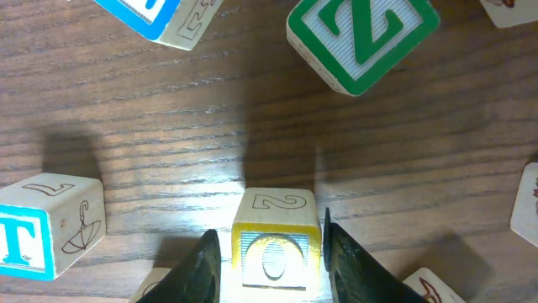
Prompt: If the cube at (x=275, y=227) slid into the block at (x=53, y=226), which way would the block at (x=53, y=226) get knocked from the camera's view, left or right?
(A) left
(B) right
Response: A

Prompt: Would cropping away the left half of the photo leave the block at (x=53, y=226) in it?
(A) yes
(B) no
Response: B

